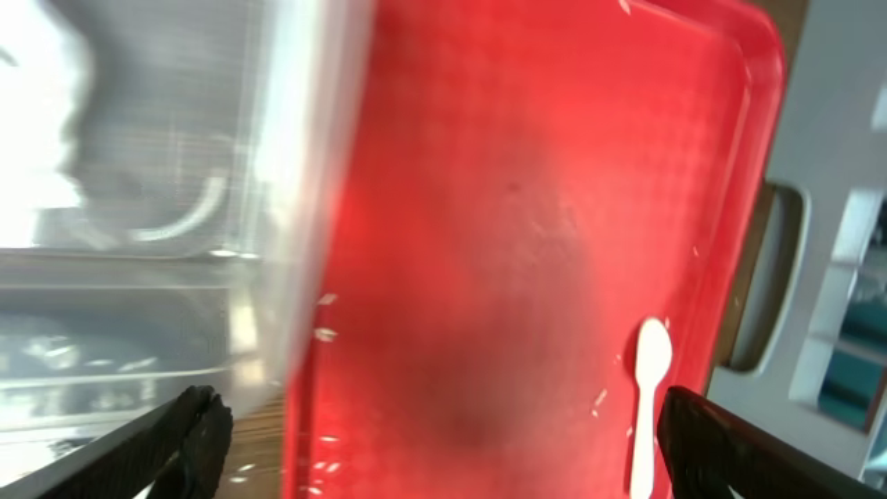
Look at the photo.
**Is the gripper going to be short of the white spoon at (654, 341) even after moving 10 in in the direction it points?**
No.

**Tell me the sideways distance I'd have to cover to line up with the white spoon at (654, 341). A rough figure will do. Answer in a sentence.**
I need to move sideways to line up with the white spoon at (654, 341), and the move is 15 cm right.

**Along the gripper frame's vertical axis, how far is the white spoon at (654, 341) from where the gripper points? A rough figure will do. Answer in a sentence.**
The up/down offset of the white spoon at (654, 341) from the tool axis, in gripper coordinates, is 12 cm down.

